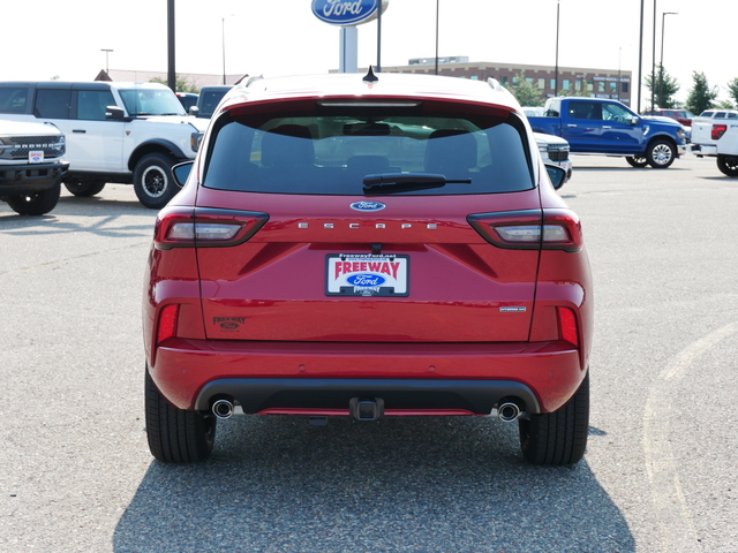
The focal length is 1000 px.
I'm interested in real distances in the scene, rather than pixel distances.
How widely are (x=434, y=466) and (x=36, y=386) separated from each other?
2577 millimetres

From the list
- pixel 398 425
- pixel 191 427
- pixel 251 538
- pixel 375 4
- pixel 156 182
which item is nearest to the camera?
pixel 251 538

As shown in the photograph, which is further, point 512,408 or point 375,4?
point 375,4

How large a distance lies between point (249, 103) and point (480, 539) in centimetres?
194

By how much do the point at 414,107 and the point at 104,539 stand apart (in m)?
2.06

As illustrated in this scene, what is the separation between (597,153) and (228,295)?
91.0ft

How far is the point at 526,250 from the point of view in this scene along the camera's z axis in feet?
12.5

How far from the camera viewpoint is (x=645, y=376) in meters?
6.16

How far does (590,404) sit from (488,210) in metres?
2.16

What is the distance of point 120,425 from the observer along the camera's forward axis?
16.6 ft

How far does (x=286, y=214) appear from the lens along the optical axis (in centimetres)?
378

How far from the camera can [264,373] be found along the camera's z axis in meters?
3.79

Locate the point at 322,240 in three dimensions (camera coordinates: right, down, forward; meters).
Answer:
(-0.18, -0.14, 3.77)

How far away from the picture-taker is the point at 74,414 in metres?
5.24

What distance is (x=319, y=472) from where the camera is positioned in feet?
14.4

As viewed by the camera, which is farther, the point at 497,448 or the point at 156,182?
the point at 156,182

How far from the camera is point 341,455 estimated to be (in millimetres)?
4648

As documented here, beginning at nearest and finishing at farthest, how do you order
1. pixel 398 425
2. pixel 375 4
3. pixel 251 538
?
pixel 251 538, pixel 398 425, pixel 375 4

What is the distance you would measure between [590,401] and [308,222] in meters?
2.56

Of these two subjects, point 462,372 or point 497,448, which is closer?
point 462,372

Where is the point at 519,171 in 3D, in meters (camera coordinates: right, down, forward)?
(0.60, -0.42, 3.96)

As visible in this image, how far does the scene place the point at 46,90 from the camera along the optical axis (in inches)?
687

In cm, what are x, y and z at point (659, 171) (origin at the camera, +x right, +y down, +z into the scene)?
(876, -319, 3009)
